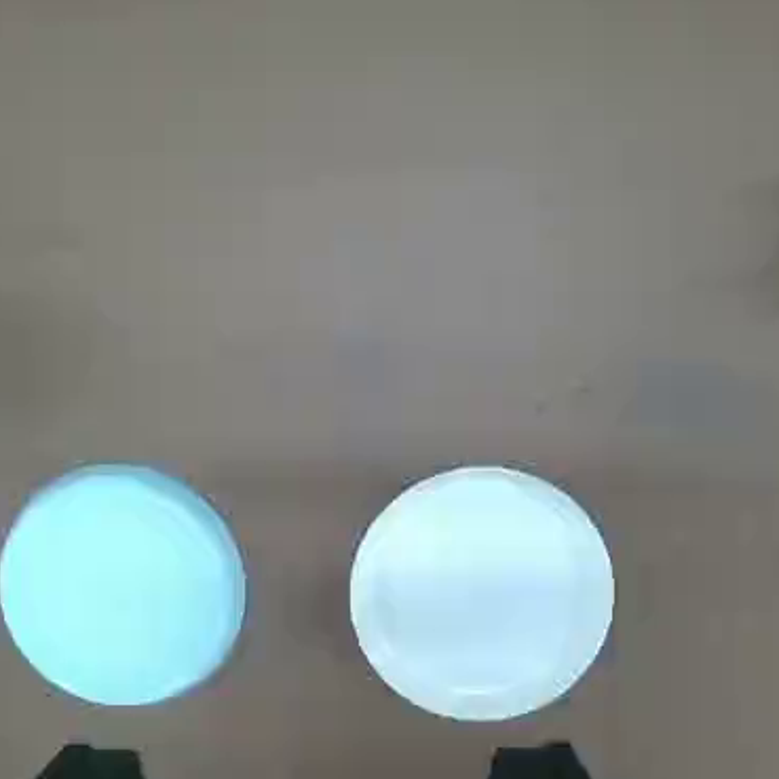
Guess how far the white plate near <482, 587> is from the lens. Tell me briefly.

Roughly 58.8 cm.

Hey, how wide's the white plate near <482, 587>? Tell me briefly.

Close to 18.5 cm.

